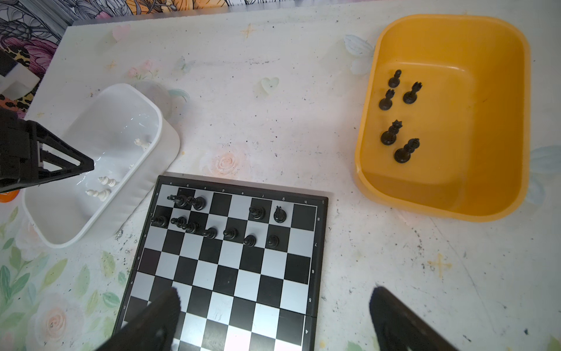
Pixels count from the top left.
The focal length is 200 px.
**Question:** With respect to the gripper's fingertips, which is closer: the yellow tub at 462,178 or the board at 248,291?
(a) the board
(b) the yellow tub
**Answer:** a

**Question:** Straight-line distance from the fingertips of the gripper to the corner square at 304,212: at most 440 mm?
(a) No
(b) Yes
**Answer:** b

